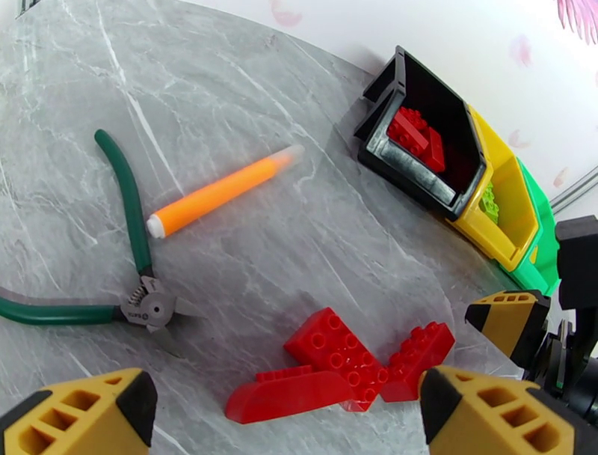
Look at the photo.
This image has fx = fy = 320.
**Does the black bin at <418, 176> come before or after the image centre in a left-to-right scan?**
after

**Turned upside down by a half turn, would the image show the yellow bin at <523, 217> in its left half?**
yes

